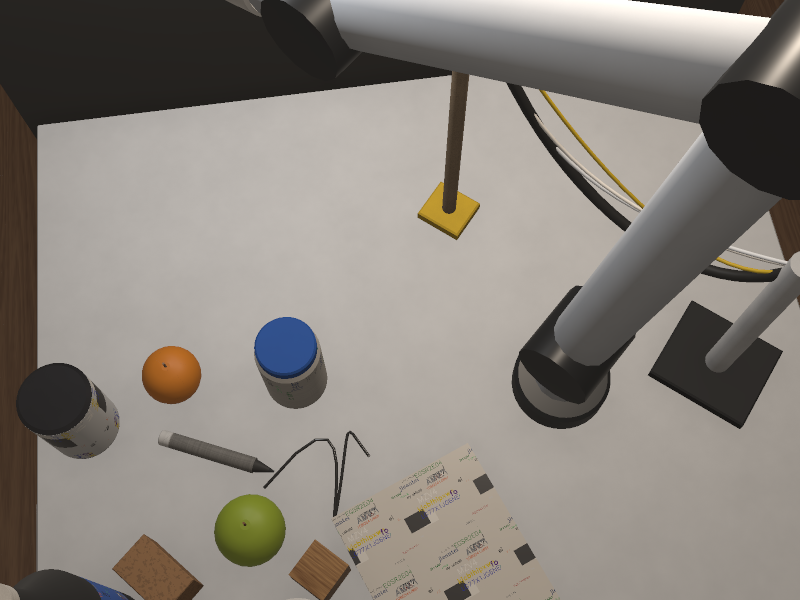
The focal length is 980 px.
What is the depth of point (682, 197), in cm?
60.0
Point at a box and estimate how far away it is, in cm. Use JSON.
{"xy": [156, 573], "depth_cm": 94.8}
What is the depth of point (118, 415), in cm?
105.6
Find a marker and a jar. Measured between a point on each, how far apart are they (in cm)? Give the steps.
Marker: at (212, 452), depth ~ 103.0 cm
Jar: at (290, 362), depth ~ 96.2 cm
Gap across the image ~ 13.4 cm
Depth gap = 103.0 - 96.2 = 6.8 cm
Total distance = sqrt(gap across the image**2 + depth gap**2) = sqrt(13.4**2 + 6.8**2) = 15.0 cm
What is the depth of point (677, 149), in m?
1.185
